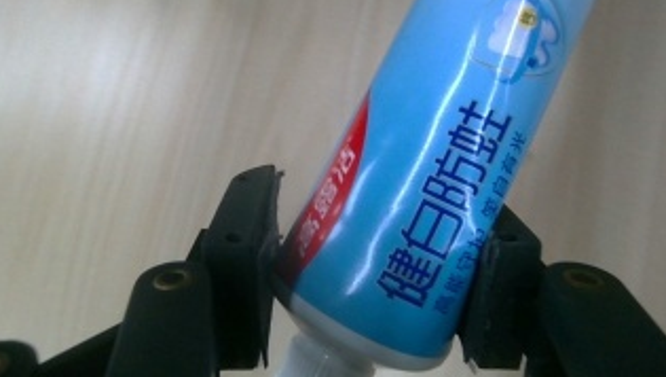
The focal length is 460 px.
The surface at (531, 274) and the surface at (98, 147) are 256 millimetres apart.
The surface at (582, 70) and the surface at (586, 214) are 56 millimetres apart.
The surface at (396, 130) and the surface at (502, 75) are 20 millimetres apart.
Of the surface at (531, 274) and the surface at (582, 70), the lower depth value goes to the surface at (531, 274).
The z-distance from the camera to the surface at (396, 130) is 79 millimetres.
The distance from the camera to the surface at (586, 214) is 173 millimetres.
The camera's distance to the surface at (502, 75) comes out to 78 millimetres.
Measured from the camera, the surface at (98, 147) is 263 millimetres away.
